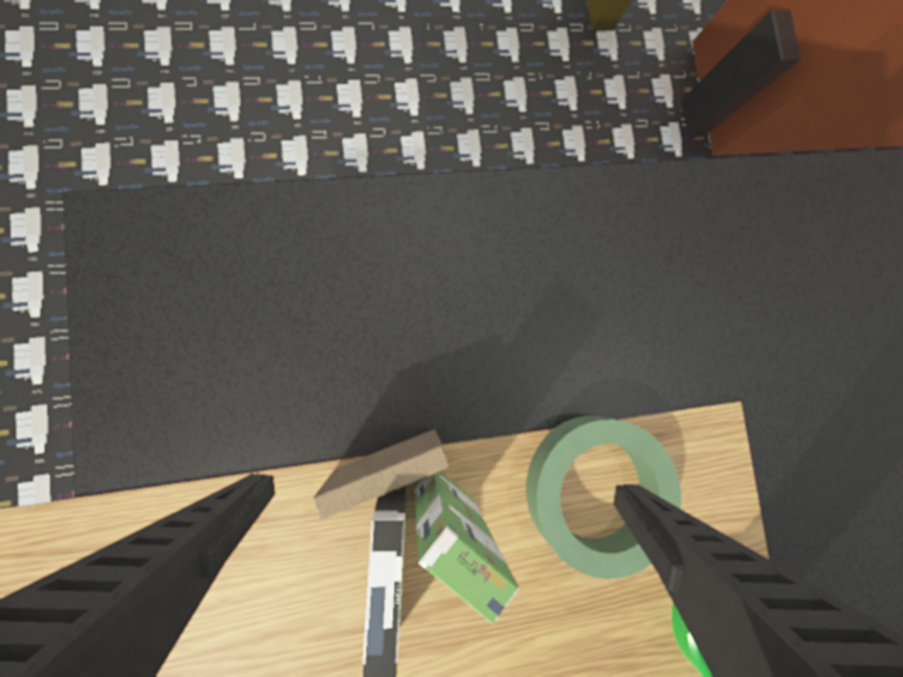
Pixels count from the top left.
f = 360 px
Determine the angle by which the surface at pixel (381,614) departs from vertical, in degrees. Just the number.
90

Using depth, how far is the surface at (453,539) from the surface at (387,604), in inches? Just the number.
3

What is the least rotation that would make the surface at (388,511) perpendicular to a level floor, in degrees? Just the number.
1

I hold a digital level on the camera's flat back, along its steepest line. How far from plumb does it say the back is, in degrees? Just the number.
81

